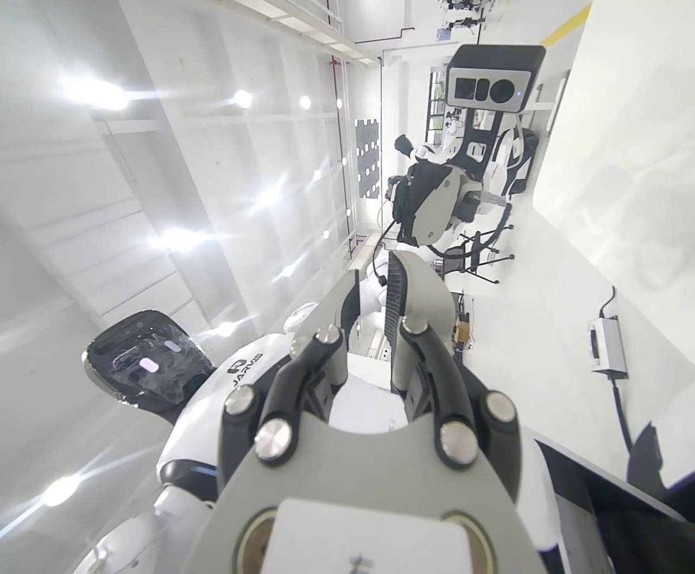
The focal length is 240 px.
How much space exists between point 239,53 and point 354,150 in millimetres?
3595

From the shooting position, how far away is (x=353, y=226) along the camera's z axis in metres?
8.28

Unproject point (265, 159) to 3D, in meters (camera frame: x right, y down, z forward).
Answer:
(-2.218, -2.339, 5.172)

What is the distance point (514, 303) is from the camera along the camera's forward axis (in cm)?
259.9

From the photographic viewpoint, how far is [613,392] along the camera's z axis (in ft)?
3.69

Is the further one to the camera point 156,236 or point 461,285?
point 461,285

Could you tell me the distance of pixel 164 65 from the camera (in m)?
3.56

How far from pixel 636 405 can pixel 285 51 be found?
7378 mm

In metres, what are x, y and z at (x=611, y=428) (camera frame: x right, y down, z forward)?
(1.134, 0.745, 1.129)

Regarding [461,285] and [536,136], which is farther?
[461,285]

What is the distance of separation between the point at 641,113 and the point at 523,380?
7.873ft

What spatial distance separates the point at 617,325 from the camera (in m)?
1.17

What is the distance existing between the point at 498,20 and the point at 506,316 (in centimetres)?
605.9

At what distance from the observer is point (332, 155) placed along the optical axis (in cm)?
696.0

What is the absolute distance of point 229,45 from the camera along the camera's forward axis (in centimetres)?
429.6

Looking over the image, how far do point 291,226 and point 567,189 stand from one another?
19.960 feet

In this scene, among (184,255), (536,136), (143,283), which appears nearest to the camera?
(536,136)

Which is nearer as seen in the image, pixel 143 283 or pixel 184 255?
pixel 143 283

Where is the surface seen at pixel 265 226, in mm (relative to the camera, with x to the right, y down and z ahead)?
(-2282, -924, 5355)

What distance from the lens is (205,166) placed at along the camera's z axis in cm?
418.6

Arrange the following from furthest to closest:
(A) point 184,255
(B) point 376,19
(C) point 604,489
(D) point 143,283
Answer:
(B) point 376,19, (A) point 184,255, (D) point 143,283, (C) point 604,489

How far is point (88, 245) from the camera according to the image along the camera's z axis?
3.14m

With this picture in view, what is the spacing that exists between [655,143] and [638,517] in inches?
25.67
